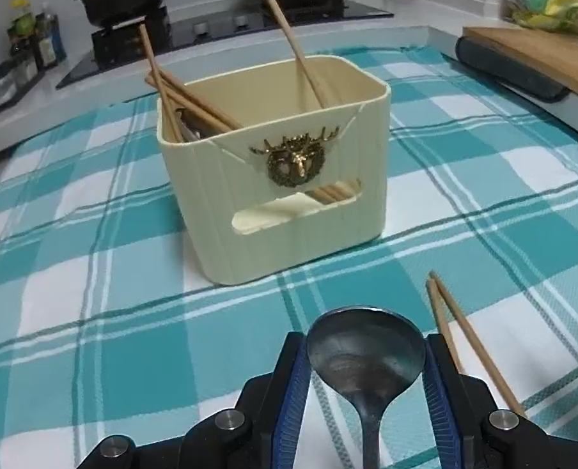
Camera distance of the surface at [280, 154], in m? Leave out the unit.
0.243
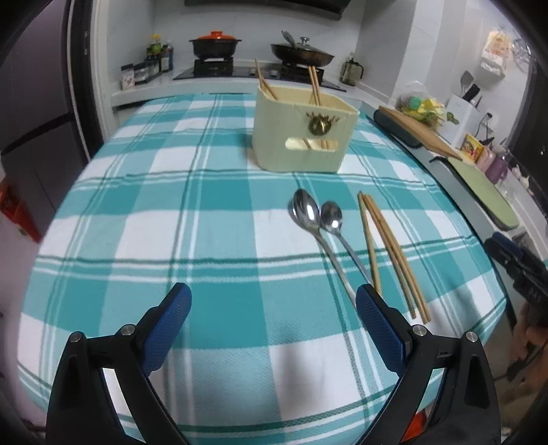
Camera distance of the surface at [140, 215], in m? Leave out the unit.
0.248
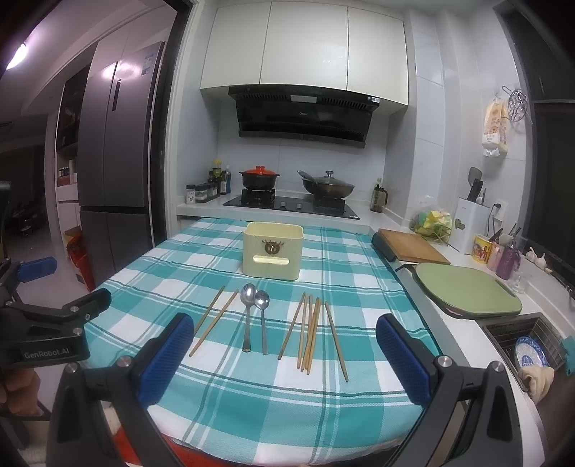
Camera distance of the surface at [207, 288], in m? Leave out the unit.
0.532
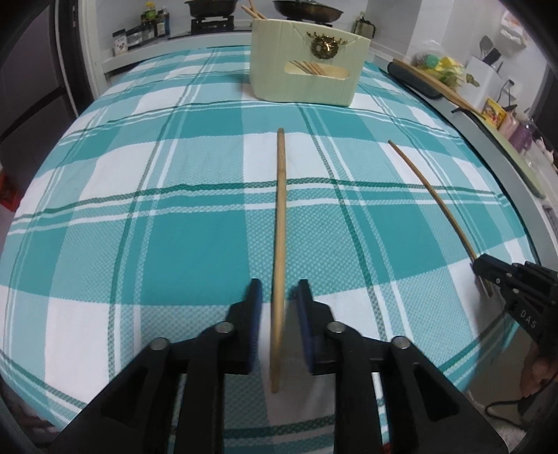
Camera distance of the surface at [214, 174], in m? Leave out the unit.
0.175
